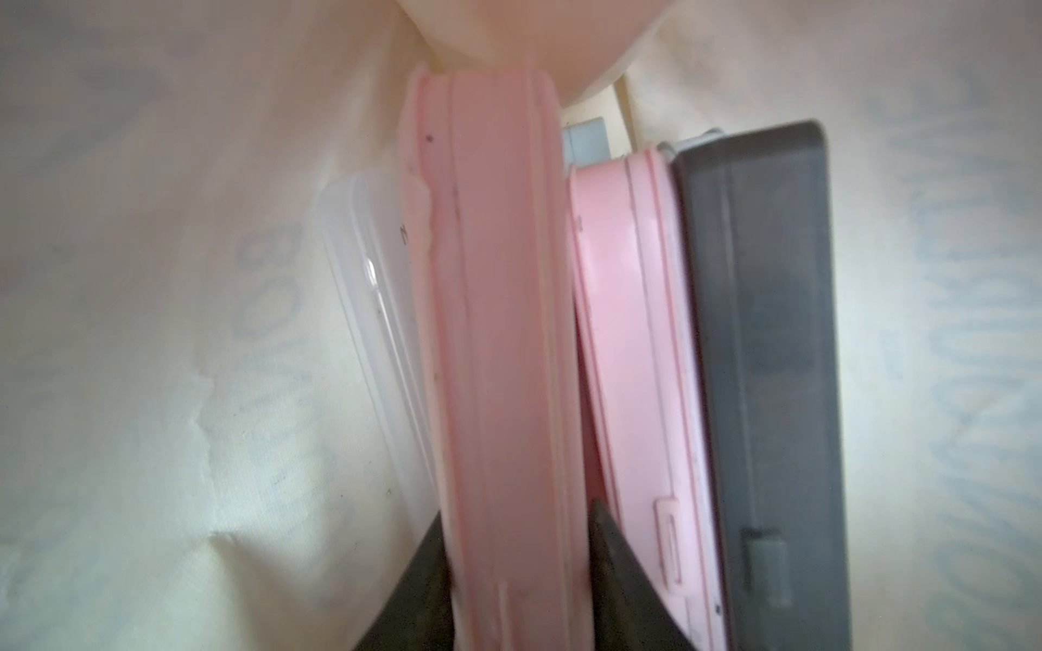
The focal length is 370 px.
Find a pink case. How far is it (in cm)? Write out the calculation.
Pixel: (631, 288)
Edge pixels: (592, 411), (700, 398)
Span in the image = sqrt((700 - 592)^2 + (411 - 398)^2) = 109 px
Physical span ≈ 2.4 cm
Depth = focal length * physical span / span in the image = 370 * 2.4 / 109 = 8.1 cm
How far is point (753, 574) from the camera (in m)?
0.084
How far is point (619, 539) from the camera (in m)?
0.079
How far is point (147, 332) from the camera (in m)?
0.107
